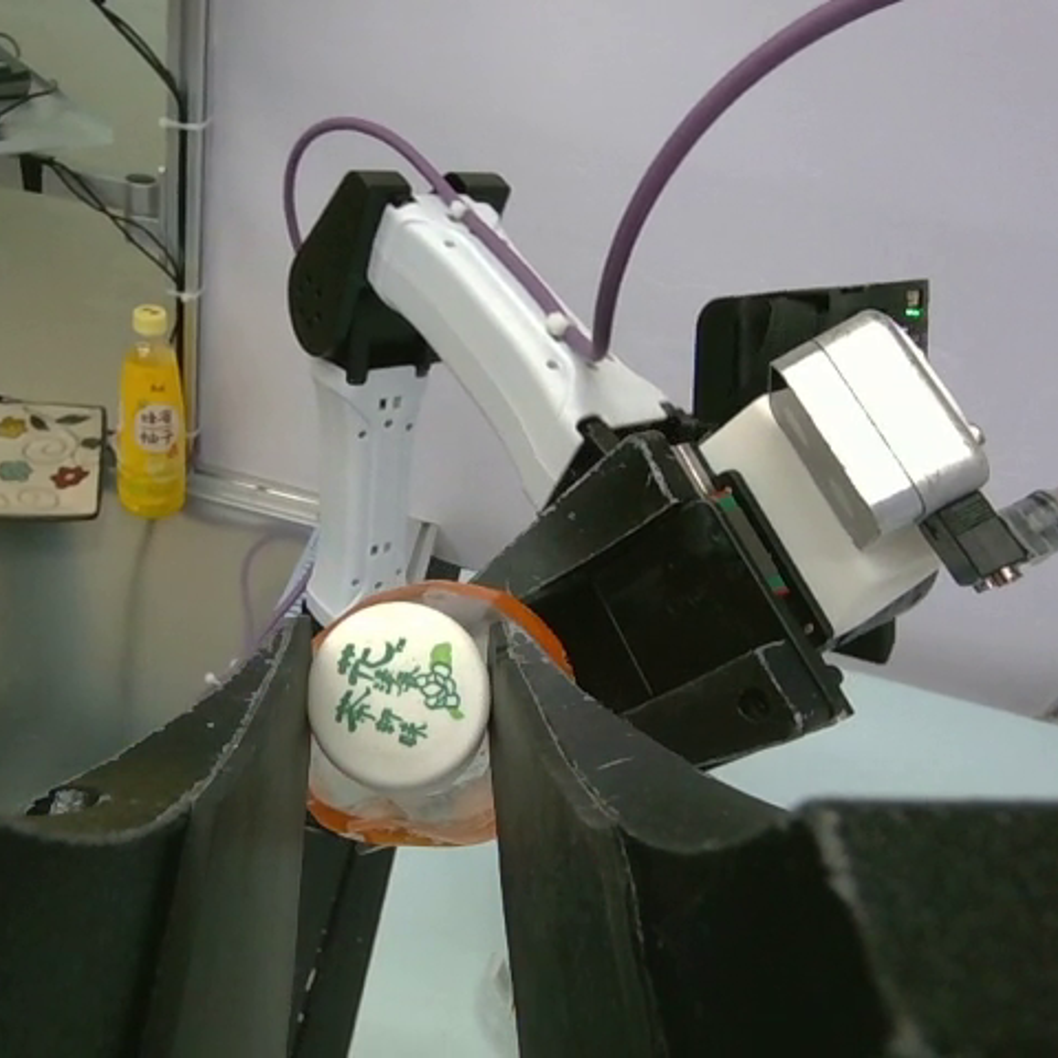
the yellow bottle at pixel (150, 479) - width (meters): 0.060
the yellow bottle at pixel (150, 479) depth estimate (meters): 0.864
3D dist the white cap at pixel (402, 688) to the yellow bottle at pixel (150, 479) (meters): 0.778
